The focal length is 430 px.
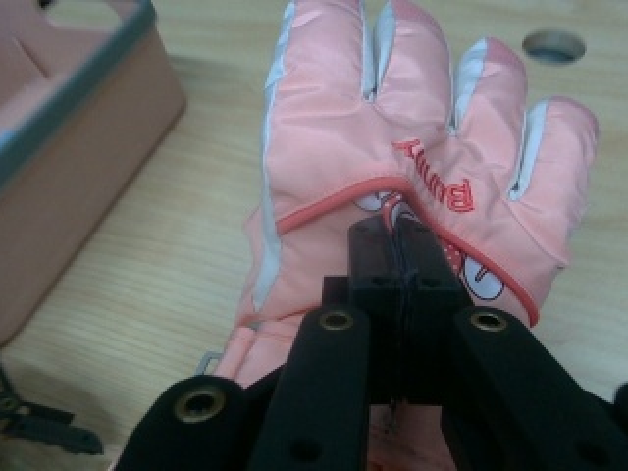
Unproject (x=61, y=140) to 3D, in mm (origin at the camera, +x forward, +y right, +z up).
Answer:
(262, -149, 56)

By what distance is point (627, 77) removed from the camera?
1.010 feet

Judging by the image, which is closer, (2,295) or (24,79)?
(2,295)

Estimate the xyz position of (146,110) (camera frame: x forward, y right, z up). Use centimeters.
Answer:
(32.3, -12.3, 9.2)

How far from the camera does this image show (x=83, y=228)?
0.974ft

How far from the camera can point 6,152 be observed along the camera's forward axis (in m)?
0.233

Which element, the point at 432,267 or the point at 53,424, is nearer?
the point at 432,267

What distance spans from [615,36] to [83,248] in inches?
17.51

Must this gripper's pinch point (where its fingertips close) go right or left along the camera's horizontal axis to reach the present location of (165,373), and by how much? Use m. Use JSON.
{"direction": "left", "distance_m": 0.098}

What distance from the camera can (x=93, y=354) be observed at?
25.5 cm

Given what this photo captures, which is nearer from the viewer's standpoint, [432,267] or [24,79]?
[432,267]

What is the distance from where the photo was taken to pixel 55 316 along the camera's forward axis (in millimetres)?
273

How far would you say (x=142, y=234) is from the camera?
299mm

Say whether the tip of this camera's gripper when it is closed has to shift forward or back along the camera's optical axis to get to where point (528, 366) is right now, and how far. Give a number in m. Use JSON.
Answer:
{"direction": "back", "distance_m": 0.053}

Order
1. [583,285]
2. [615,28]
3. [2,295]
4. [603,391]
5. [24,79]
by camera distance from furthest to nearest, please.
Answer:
[24,79]
[615,28]
[2,295]
[583,285]
[603,391]

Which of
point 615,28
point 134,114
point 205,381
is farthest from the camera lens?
point 615,28

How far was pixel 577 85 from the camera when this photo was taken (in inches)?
12.23

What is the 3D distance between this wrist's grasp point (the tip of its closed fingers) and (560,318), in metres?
0.161

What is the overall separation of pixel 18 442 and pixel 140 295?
94mm

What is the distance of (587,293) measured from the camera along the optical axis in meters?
0.223

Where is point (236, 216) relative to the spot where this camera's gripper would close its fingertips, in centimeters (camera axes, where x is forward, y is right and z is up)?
(18.3, -6.9, 1.9)

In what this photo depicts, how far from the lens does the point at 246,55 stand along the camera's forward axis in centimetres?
39.9

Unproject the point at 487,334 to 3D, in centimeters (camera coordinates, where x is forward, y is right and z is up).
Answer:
(6.7, 2.8, -1.6)

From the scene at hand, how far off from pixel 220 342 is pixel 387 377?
0.591 ft

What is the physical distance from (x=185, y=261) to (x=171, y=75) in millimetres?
157

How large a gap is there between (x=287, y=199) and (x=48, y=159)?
0.206m

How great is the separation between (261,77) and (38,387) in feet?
0.917
